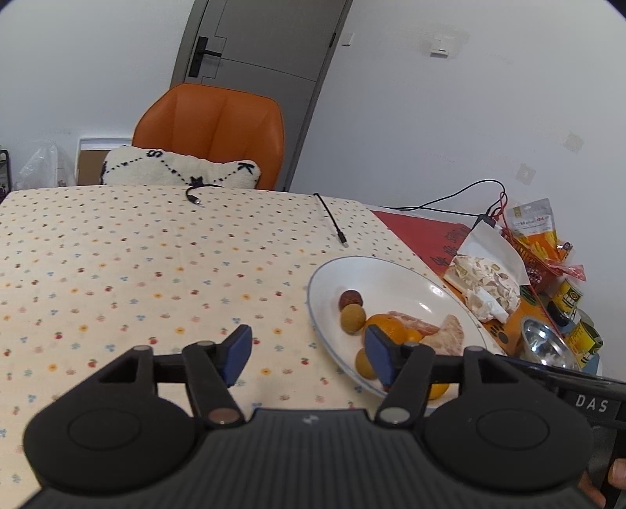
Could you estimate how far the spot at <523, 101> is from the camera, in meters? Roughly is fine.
about 0.64 m
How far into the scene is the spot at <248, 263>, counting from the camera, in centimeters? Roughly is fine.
about 34 cm
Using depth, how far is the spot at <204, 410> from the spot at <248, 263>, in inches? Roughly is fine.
about 11 in
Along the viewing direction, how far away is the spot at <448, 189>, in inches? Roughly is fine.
about 37 in
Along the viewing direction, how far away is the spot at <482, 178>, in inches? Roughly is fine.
about 32 in
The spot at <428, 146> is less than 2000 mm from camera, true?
yep
